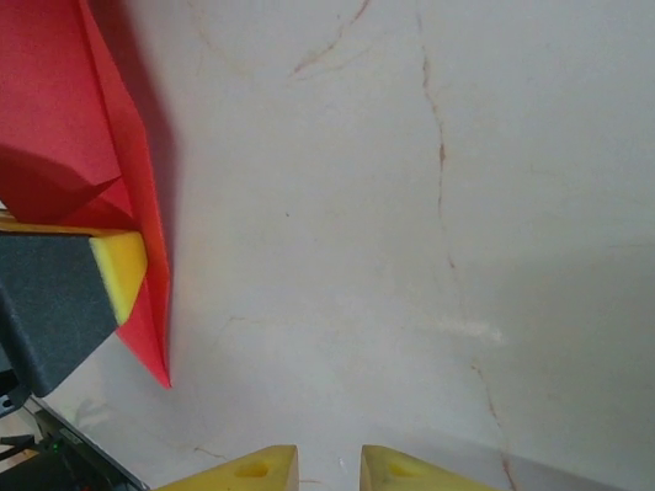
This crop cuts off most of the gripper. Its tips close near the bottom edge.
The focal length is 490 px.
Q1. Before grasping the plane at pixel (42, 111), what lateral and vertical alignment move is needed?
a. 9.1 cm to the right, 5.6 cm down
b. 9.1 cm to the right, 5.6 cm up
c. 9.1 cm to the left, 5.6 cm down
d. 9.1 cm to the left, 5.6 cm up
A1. d. 9.1 cm to the left, 5.6 cm up

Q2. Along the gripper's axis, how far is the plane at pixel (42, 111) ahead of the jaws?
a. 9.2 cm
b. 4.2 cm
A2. a. 9.2 cm

